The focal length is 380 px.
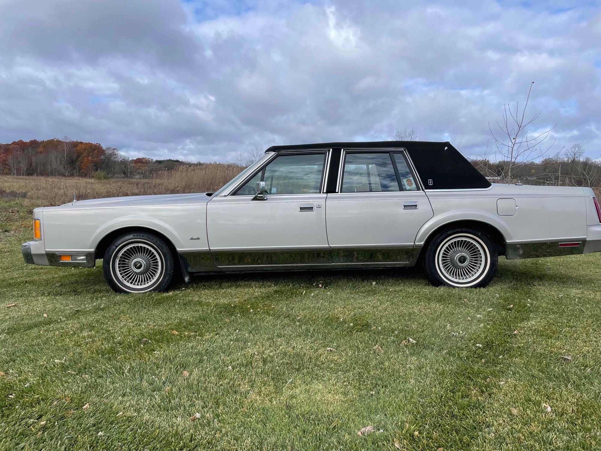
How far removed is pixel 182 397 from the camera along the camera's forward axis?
2234mm

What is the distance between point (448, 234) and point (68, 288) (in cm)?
470

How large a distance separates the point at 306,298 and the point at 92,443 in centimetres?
252

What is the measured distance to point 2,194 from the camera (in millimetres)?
15766

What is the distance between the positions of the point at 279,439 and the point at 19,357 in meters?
2.14

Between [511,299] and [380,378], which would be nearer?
[380,378]

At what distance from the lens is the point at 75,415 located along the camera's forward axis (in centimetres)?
206

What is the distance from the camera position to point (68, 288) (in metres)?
4.89

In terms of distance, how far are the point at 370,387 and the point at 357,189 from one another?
8.42 feet

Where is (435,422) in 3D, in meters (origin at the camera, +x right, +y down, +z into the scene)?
(0.69, 1.01, 1.98)

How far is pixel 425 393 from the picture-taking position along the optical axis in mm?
2236

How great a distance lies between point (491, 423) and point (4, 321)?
413cm

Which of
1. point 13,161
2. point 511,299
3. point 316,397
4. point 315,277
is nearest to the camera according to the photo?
point 316,397

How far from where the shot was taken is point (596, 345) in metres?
2.85

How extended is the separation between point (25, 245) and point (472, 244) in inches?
204

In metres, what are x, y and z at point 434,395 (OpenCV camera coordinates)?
(0.77, 0.98, 2.22)

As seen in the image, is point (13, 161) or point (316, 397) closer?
point (316, 397)

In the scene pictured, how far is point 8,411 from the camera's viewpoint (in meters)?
2.09

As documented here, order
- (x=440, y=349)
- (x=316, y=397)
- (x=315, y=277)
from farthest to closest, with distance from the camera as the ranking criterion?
(x=315, y=277), (x=440, y=349), (x=316, y=397)

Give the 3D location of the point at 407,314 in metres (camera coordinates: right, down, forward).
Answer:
(0.99, 0.83, 3.56)

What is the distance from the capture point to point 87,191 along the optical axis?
16.6 meters

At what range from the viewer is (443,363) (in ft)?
8.52

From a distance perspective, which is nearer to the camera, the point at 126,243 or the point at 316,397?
the point at 316,397
